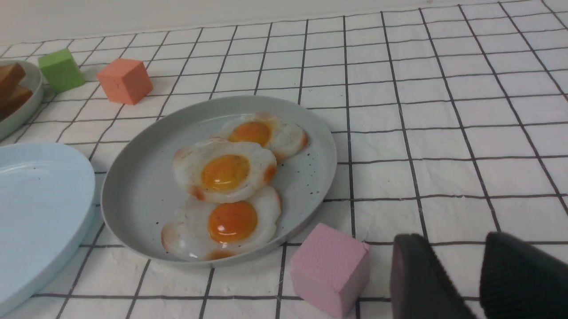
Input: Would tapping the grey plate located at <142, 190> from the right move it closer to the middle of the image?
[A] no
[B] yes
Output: [A] no
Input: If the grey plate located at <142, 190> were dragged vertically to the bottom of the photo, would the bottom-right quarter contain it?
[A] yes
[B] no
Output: [B] no
